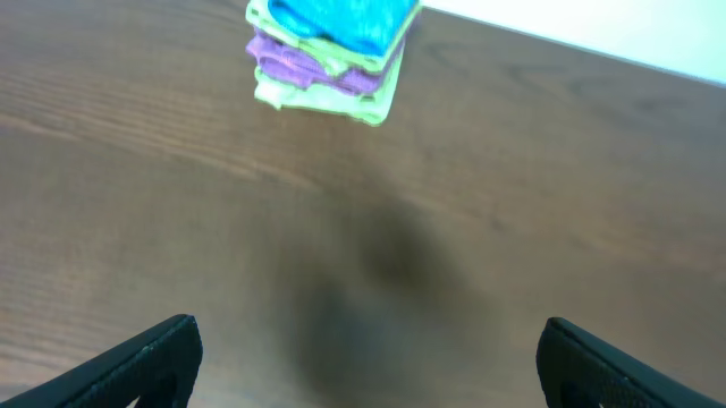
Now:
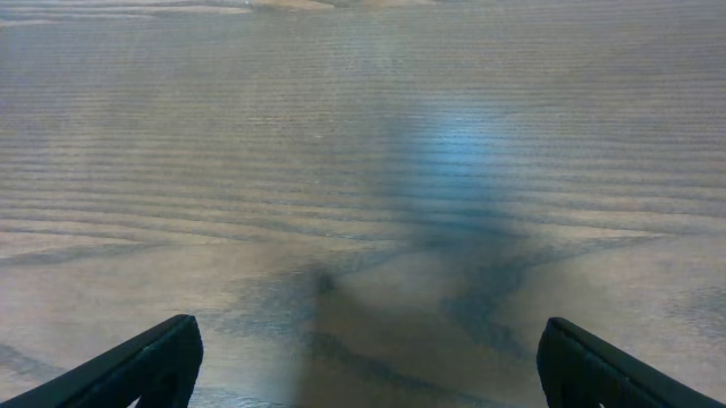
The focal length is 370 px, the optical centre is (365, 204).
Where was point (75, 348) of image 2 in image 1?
out of view
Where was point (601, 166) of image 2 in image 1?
[487, 382]
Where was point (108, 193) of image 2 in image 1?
[102, 330]
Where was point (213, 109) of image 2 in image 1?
[209, 266]
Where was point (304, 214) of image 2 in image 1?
[267, 385]
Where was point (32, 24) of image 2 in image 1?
[59, 134]
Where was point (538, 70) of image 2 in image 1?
[461, 290]
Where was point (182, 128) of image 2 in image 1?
[179, 279]
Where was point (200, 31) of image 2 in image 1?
[210, 183]
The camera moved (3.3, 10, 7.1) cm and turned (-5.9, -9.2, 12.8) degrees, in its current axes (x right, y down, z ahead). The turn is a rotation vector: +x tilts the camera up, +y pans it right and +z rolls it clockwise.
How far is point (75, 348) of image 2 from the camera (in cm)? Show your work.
Match in image 1: out of view, so can't triangulate
Depth ≈ 17.9 cm
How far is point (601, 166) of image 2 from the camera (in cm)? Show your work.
Match in image 1: (487, 382)
Lens distortion: small
Without the rotation = (487, 382) rotated by (5.9, 9.2, -12.8) degrees = (585, 310)
Disparity in y = 310 − 166 = 144 px
Pixels from centre = 310 − 204 = 106 px
Depth = (focal length × move down − pixels from centre × move ahead) / disparity = (370 × 10 − 106 × 7.1) / 144 = (3700 − 752.6) / 144 = 2947.4 / 144 = 20.5 cm
